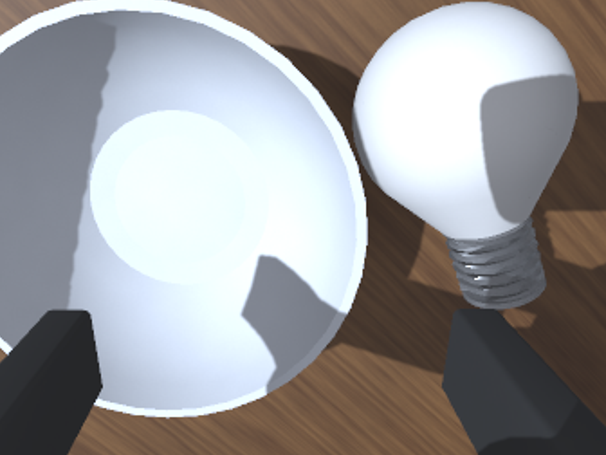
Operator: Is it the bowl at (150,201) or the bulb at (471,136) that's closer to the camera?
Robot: The bulb
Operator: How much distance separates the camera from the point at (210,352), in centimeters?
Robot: 16.1 centimeters
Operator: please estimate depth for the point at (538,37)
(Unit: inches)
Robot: 4.3 inches
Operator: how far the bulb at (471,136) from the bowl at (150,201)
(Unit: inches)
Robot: 4.5 inches
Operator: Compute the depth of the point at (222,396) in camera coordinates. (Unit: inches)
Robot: 5.8 inches
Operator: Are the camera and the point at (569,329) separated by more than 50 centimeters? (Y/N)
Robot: N
